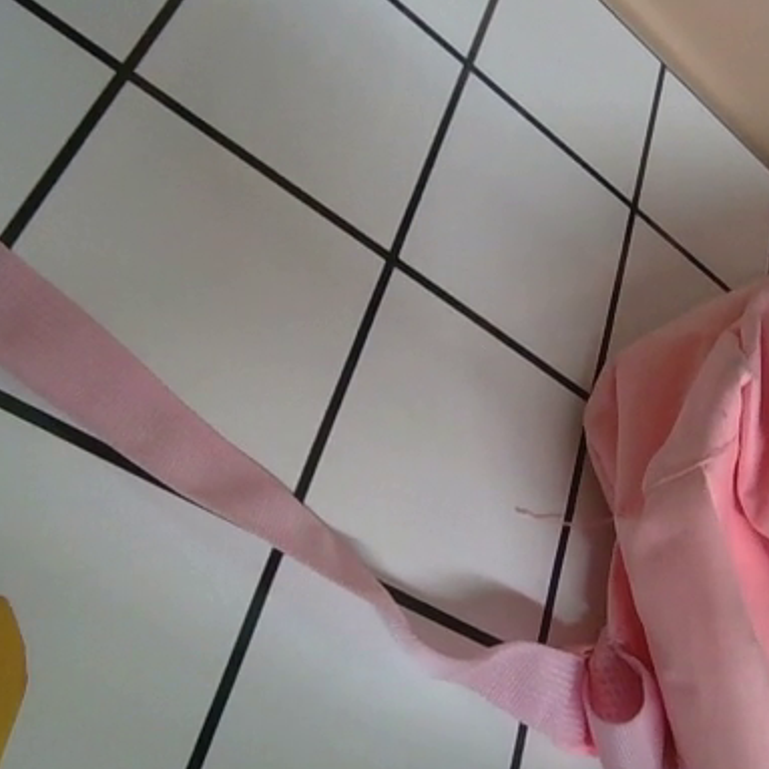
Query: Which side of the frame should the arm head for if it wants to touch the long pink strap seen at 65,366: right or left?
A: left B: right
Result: A
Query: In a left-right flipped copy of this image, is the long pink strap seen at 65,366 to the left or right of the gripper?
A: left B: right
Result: B
